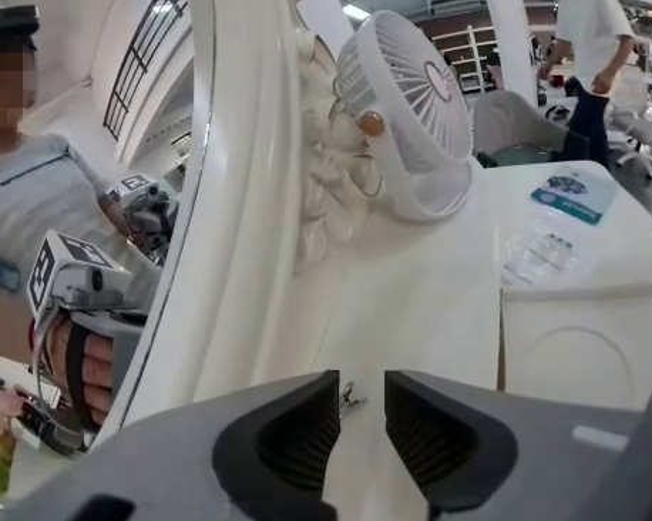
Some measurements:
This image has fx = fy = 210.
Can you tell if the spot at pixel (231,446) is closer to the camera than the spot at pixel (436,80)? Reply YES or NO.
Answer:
YES.
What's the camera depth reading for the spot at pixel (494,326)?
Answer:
4.3in from the camera.
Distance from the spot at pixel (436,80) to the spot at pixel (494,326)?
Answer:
Straight line: 7.8in.
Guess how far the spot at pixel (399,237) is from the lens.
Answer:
Estimated at 7.8in.
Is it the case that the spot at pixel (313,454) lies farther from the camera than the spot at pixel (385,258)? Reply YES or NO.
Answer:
NO.
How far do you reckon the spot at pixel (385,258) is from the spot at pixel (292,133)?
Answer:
I get 5.0in.
